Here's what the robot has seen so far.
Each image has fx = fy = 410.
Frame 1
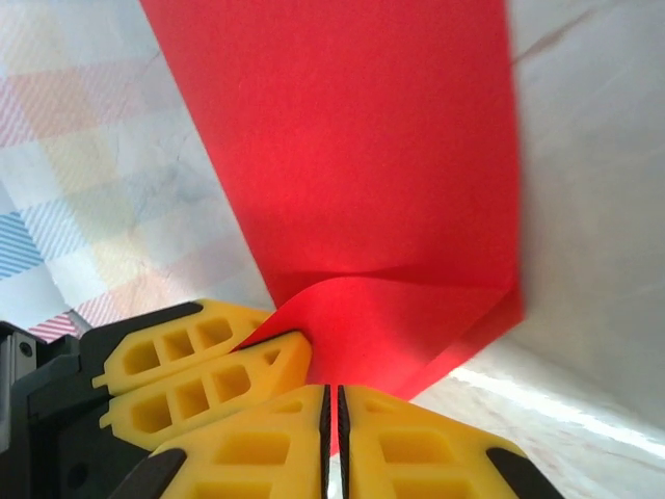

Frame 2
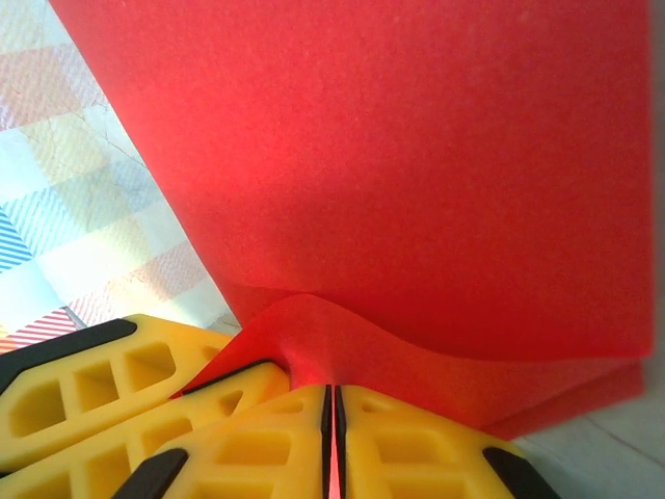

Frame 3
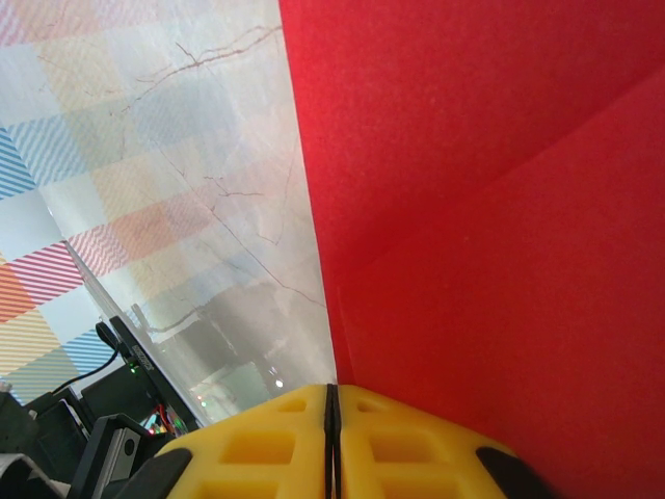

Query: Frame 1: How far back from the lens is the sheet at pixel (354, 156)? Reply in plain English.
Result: The camera is 9.8 cm from the sheet at pixel (354, 156).
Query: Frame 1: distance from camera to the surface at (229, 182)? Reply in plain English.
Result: Roughly 13.6 cm.
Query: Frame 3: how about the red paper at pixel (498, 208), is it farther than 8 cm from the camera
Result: No
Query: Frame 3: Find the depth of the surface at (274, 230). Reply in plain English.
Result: 8.9 cm from the camera.
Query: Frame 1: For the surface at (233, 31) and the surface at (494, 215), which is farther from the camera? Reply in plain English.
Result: The surface at (233, 31), it's more distant.
